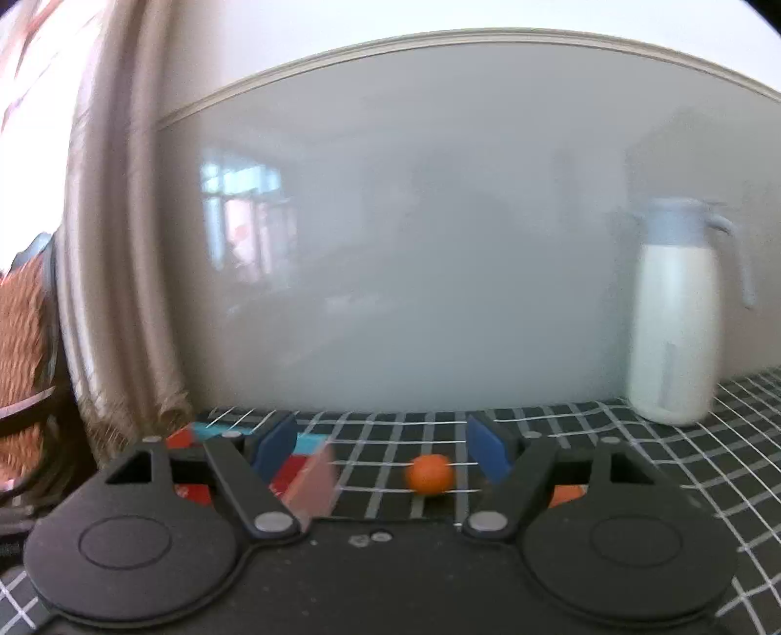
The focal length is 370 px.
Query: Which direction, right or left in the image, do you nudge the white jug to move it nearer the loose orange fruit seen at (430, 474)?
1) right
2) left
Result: 2
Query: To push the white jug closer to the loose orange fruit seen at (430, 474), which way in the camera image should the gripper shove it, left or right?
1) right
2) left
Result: 2
